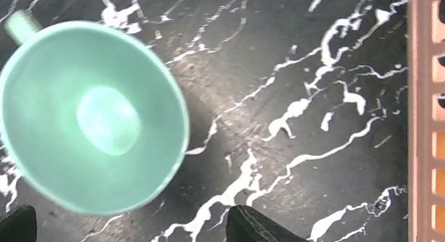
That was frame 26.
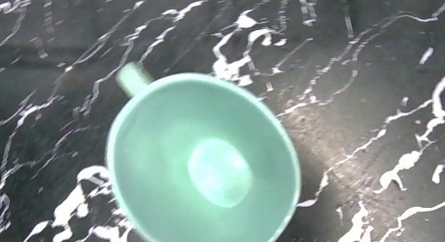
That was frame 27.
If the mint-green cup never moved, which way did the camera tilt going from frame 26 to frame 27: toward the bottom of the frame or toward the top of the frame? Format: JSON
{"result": "toward the top of the frame"}
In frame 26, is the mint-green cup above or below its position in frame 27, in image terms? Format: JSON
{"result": "above"}
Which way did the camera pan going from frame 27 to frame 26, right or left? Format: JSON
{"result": "right"}
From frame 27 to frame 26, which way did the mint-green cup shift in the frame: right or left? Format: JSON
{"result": "left"}
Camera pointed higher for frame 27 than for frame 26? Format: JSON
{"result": "yes"}
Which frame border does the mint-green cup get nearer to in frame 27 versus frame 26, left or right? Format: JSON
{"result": "right"}
